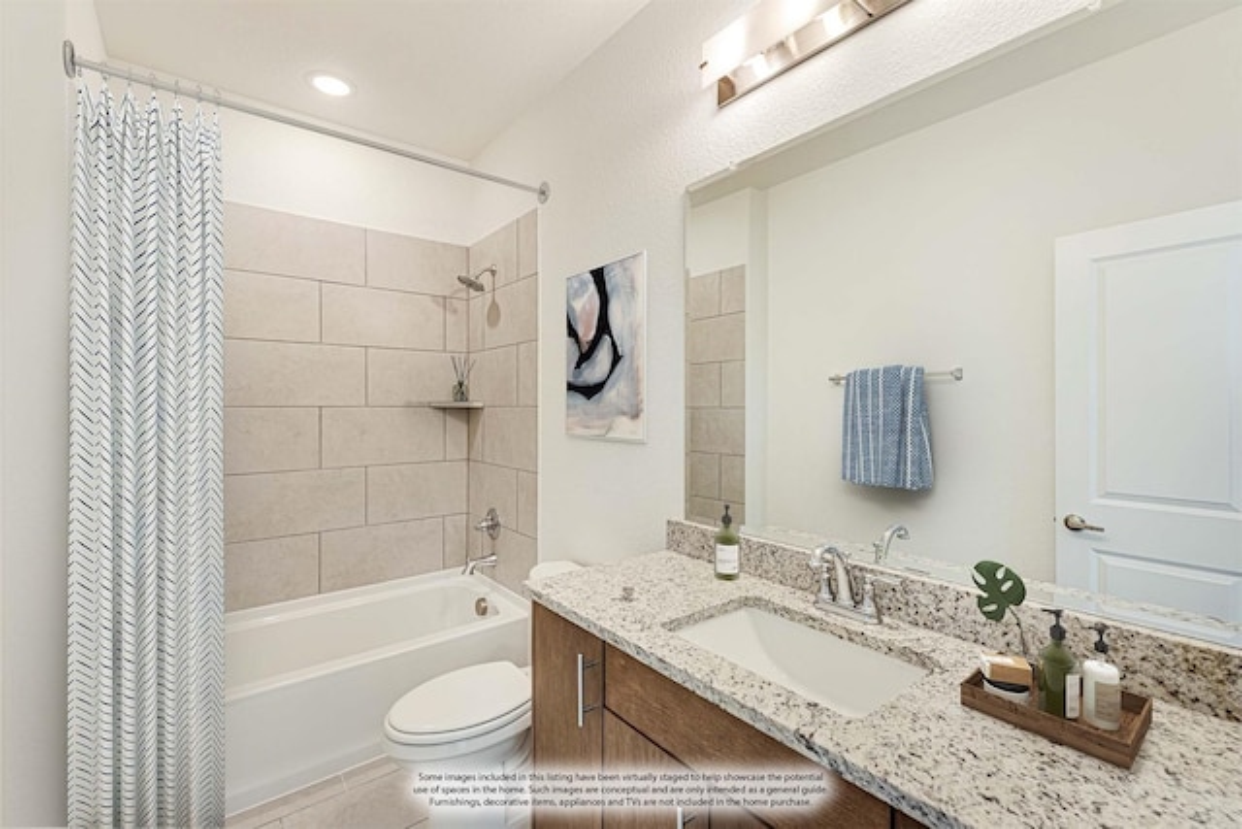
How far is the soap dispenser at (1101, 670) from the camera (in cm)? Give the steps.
Edges: (1101, 623), (1103, 730)
Actual span ≈ 14.2 cm
Span in the image = √((1103 - 1101)² + (730 - 623)²) = 107 px
Focal length ≈ 530 px
Distance from the camera = focal length · actual span / span in the image = 530 · 14.2 / 107 = 70.3 cm
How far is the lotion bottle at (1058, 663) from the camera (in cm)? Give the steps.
Edges: (1059, 609), (1059, 718)
Actual span ≈ 15.3 cm
Span in the image = 718 - 609 = 109 px
Distance from the camera = focal length · actual span / span in the image = 530 · 15.3 / 109 = 74.4 cm
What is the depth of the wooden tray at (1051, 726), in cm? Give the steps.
Edges: (973, 672), (1145, 737)
Actual span ≈ 24.9 cm
Span in the image = √((1145 - 973)² + (737 - 672)²) = 184 px
Distance from the camera = focal length · actual span / span in the image = 530 · 24.9 / 184 = 71.7 cm
